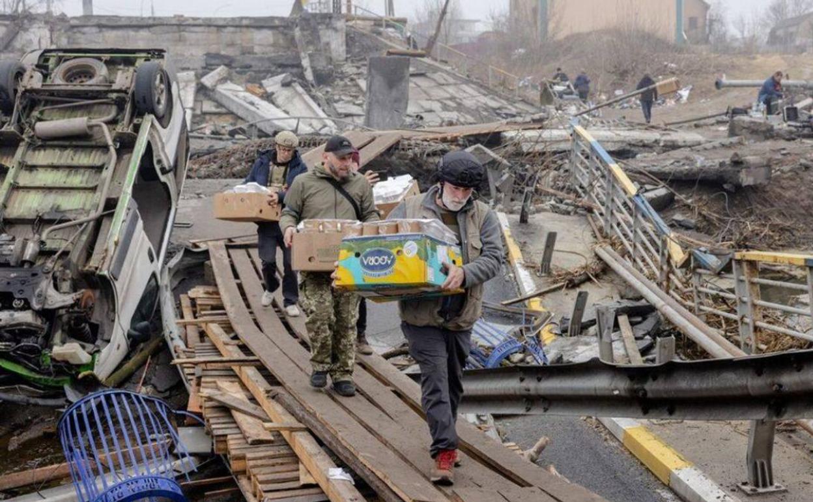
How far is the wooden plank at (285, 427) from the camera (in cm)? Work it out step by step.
Edge pixels: (263, 426), (306, 428)
True span ~ 27.7 cm
Apparent span = sqrt((306 - 263)**2 + (428 - 426)**2) = 43 px
Focal length ~ 980 px
Distance from the camera = focal length * true span / apparent span = 980 * 27.7 / 43 = 631.3 cm
